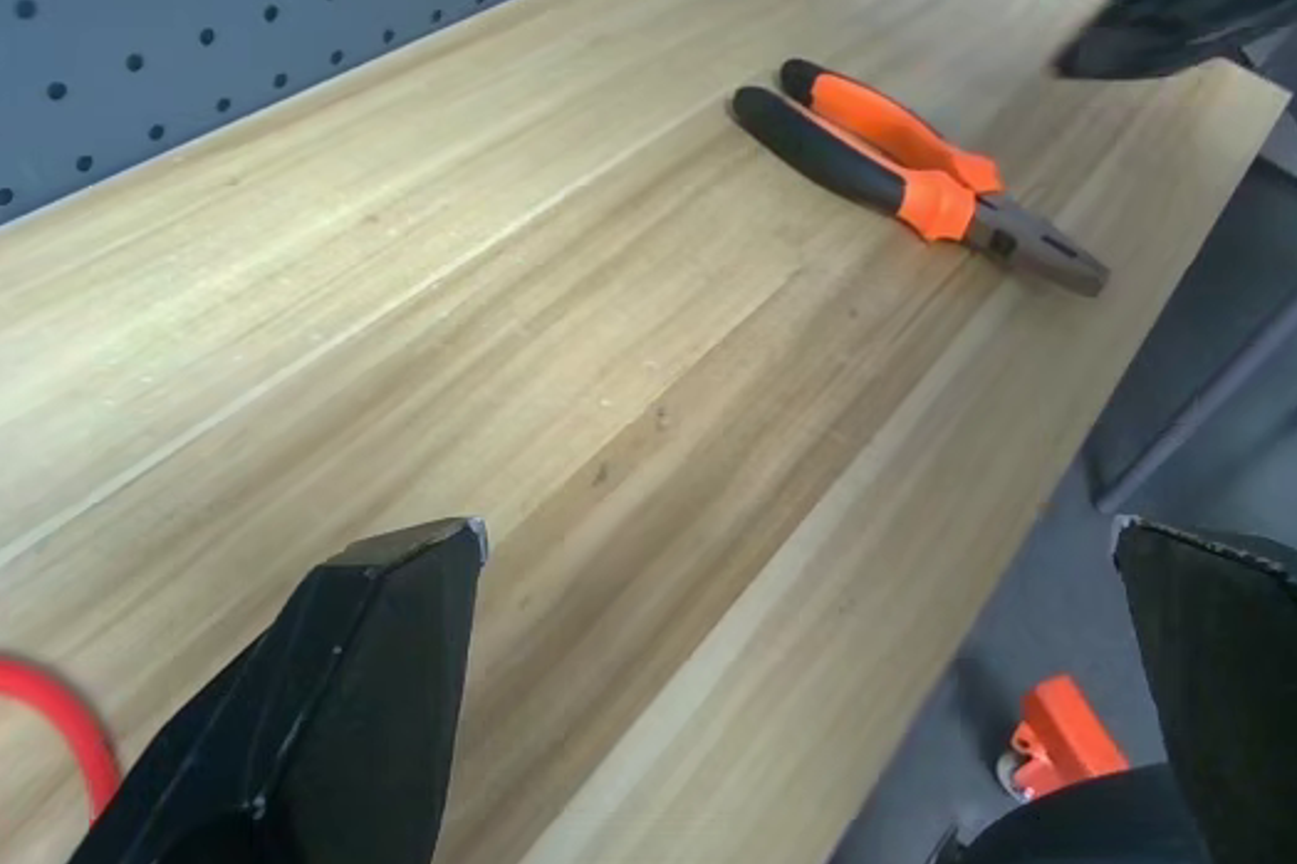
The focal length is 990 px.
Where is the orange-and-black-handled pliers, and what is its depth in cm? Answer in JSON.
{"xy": [852, 139], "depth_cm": 39.9}
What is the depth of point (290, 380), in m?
0.27
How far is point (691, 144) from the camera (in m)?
0.38
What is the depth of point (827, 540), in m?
0.28
